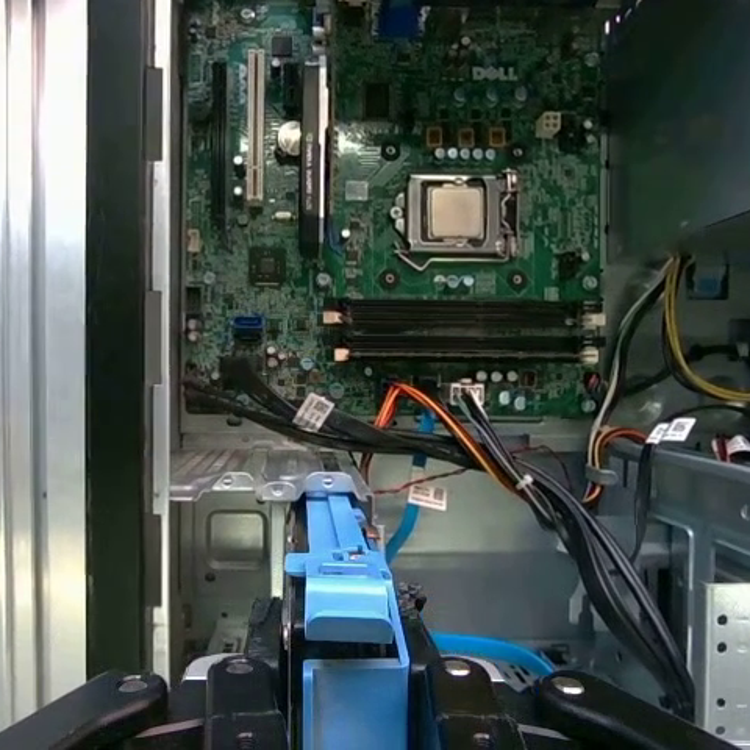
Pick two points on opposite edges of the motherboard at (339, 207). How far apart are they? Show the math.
Actual span ~ 24.3 cm
Endpoints: (184, 205), (600, 212)
Apparent span = sqrt((600 - 184)**2 + (212 - 205)**2) = 416 px
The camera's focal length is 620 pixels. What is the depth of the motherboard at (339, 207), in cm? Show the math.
Depth = focal length * actual span / apparent span = 620 * 24.3 / 416 = 36.2 cm
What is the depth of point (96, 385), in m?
0.20
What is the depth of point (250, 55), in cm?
35.0
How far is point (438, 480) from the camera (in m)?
0.33
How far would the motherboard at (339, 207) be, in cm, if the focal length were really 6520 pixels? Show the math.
Depth = focal length * actual span / apparent span = 6520 * 24.3 / 416 = 380.9 cm
